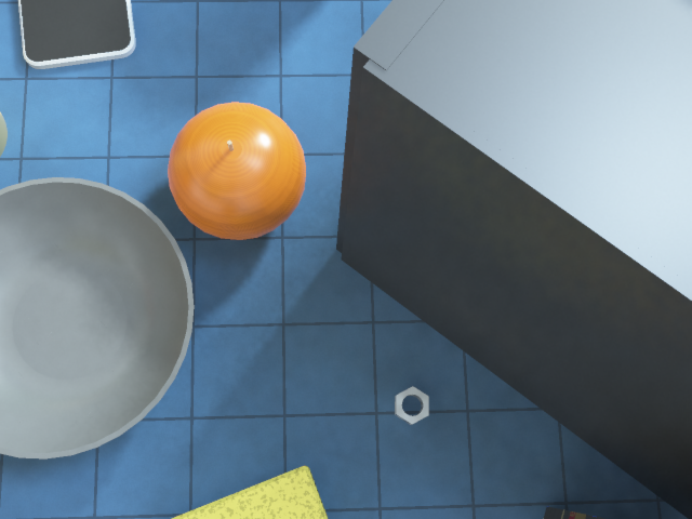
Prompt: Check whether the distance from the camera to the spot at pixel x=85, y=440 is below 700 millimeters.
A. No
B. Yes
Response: B

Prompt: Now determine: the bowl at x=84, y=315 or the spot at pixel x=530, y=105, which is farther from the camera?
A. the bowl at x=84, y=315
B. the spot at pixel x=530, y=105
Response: A

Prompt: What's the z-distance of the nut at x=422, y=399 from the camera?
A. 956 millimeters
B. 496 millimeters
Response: B

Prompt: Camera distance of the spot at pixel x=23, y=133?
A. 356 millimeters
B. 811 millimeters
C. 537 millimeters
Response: C

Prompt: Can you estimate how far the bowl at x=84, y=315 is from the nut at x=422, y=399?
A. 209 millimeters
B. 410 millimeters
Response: A

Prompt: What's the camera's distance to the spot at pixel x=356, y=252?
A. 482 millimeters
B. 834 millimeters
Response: A

